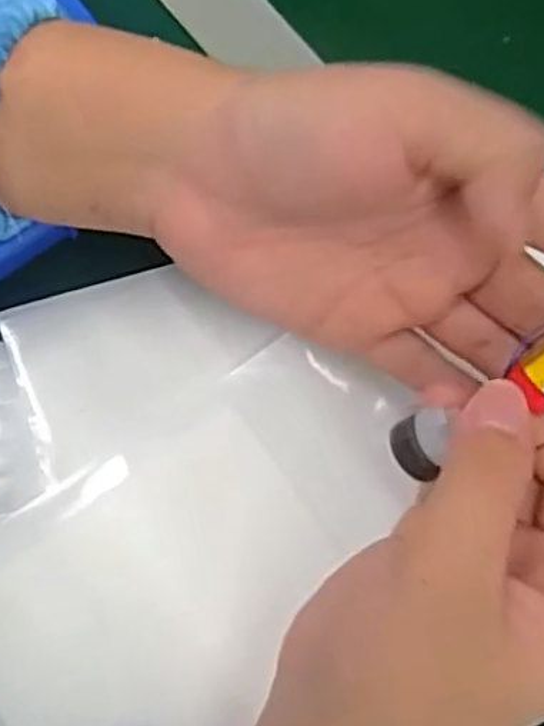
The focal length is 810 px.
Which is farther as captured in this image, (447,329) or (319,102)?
(447,329)

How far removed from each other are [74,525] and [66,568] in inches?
0.69

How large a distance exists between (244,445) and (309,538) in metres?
0.04

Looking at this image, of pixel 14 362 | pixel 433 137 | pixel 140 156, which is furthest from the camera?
pixel 14 362

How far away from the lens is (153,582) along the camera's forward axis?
0.32 meters

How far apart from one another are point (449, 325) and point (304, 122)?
96mm

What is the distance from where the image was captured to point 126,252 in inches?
13.72

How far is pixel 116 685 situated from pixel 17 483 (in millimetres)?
89

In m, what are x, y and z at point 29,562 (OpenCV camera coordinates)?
(-0.098, 0.081, 0.316)

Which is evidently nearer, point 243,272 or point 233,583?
point 243,272

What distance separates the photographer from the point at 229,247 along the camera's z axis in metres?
0.26

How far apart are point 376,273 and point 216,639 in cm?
14.9

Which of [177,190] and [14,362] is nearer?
[177,190]

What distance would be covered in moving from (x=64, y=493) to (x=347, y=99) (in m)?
0.19

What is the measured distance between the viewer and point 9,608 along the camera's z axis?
0.31 meters

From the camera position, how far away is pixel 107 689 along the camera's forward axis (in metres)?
0.31

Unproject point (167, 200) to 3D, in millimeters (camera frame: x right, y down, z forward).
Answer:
(-33, -50, 251)

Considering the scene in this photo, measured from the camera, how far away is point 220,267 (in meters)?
0.26

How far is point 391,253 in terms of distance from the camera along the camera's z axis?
0.27m

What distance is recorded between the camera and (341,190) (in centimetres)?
23.3

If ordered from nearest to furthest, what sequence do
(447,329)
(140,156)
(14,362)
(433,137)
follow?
(433,137), (140,156), (447,329), (14,362)

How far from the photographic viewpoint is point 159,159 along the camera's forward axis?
245 mm

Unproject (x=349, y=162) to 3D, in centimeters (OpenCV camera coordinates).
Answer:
(1.9, -5.4, 22.8)
